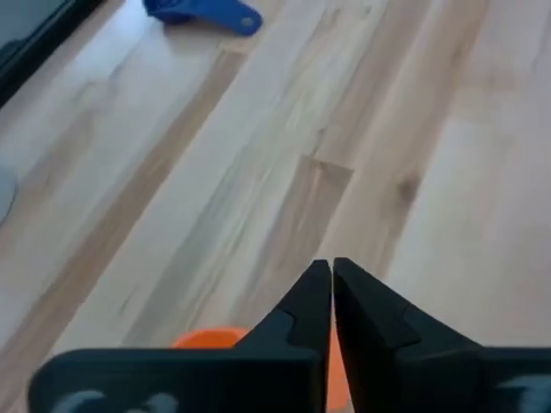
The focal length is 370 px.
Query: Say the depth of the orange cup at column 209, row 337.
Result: approx. 19.2 cm
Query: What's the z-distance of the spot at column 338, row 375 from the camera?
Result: approx. 17.5 cm
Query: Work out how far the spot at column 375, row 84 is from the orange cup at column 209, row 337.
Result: approx. 21.4 cm
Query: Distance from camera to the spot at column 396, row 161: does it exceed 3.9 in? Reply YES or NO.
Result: YES
